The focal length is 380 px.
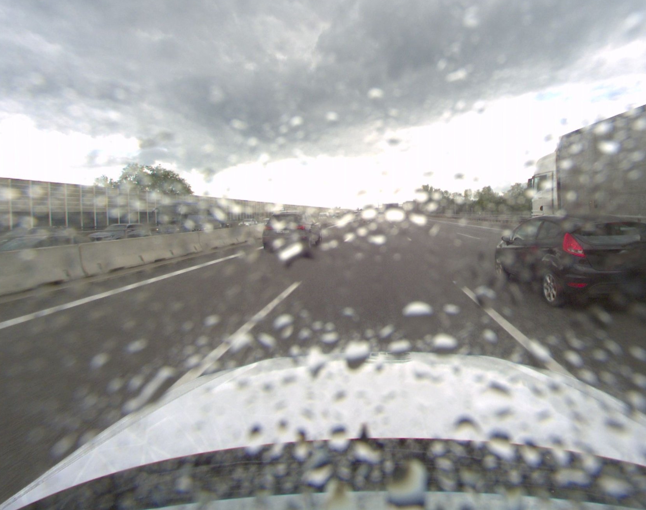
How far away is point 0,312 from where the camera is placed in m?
7.00

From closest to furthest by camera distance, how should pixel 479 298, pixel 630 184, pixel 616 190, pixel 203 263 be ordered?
pixel 479 298
pixel 630 184
pixel 616 190
pixel 203 263

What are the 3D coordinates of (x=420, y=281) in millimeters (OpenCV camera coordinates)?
(2143, 565, 7999)

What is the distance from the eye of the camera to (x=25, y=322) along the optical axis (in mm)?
6343

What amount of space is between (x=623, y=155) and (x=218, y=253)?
14.3 meters

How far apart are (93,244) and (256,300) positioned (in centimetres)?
604

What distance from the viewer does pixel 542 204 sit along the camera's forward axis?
541 inches

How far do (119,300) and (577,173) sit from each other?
12642mm

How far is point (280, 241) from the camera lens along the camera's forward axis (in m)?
13.0

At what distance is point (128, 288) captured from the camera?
8702mm

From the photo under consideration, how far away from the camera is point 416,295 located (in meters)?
6.78

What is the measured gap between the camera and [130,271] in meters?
11.6

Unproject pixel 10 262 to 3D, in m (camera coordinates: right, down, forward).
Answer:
(-6.03, 0.08, 8.39)

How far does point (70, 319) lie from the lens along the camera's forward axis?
6.27m

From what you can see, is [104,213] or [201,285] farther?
[104,213]

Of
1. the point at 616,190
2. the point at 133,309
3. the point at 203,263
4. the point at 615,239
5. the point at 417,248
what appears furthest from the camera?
the point at 417,248

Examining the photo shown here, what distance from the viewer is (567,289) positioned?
519 centimetres

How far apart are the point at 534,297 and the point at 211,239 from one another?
13.9m

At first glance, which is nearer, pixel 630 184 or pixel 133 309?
pixel 133 309

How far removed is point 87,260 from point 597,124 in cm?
1421

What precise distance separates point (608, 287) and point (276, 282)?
20.6 ft

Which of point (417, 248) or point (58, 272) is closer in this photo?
point (58, 272)

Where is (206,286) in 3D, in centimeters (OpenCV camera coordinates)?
(-236, 62, 845)
